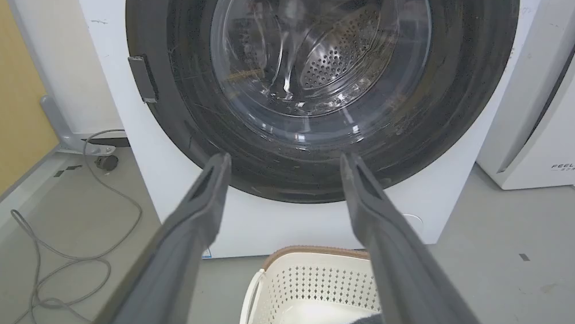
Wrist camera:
Question: Work out how far pixel (283, 265) is from the camera's viewpoint. A rough figure will do. Don't use digits.
Answer: Fifty-four centimetres.

Question: From this vantage point, how far off is pixel (438, 14)? A rough figure will do. Don't use digits.
Answer: Thirty-five centimetres.

Question: Quick sanity check: pixel (276, 274) more than 86 centimetres out from the camera?
Answer: No.

Question: What's the depth to pixel (471, 3)? A rough figure will do. Don't use digits.
Answer: Thirty-three centimetres.

Question: How much distance separates the camera from pixel (9, 224)? A rough figure will do. Don't use digits.
Answer: Eighty-one centimetres.

Question: How far does pixel (108, 13) lie from the point of view of this shot? A rough figure will do. Don't use digits.
Answer: Thirty-four centimetres.

